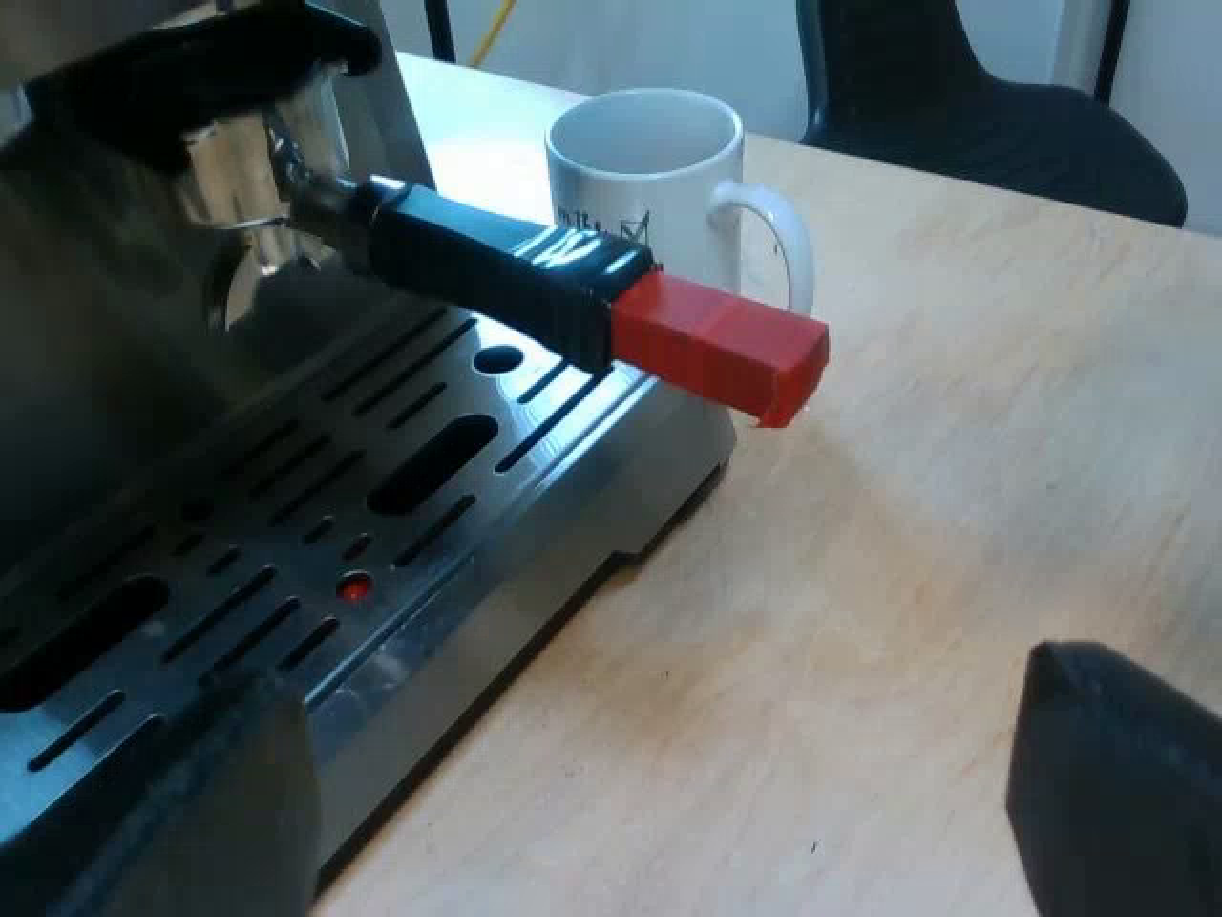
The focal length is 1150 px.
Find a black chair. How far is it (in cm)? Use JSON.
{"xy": [974, 106], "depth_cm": 105.4}
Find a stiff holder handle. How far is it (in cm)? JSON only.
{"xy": [506, 272], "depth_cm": 27.4}
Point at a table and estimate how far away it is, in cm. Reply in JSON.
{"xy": [993, 497], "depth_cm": 43.7}
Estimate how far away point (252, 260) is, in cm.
33.3
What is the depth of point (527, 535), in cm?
35.9
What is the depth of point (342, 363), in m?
0.427
